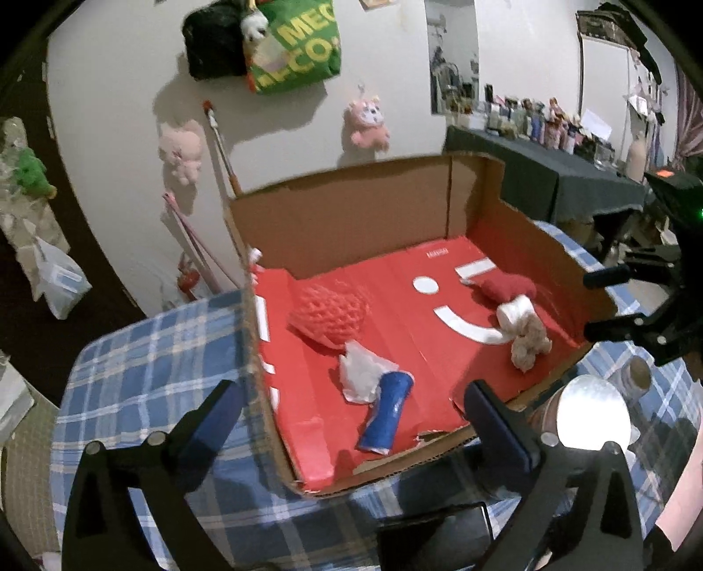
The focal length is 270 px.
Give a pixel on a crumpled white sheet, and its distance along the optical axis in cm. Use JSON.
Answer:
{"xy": [363, 374], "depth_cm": 23.4}

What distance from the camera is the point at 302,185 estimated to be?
271 mm

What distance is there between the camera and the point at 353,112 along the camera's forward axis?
2.881 ft

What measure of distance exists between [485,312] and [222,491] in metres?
0.332

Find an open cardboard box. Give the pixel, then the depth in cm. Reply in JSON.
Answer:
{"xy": [351, 210], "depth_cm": 31.2}

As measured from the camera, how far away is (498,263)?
0.344m

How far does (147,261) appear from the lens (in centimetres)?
107.0

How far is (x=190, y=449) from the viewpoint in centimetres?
6.2

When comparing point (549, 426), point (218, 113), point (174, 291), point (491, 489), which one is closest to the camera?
point (549, 426)

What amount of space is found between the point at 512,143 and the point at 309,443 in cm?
122.9

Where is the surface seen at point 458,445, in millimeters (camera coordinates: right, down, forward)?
(75, 99, 161)

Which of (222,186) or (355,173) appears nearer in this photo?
(355,173)

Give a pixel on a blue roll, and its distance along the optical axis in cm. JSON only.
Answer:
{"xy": [389, 413], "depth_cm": 20.4}

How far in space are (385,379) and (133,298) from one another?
5.229ft

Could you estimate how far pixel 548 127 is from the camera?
79.8 cm

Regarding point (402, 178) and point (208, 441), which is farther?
point (402, 178)

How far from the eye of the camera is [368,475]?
0.164m

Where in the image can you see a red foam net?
(330, 315)

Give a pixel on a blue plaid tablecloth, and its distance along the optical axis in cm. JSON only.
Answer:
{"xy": [153, 364], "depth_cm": 27.5}

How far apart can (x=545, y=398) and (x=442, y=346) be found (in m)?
0.125

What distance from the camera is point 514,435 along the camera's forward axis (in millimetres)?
65

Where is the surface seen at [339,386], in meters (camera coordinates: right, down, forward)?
(-0.011, 0.076, 0.244)
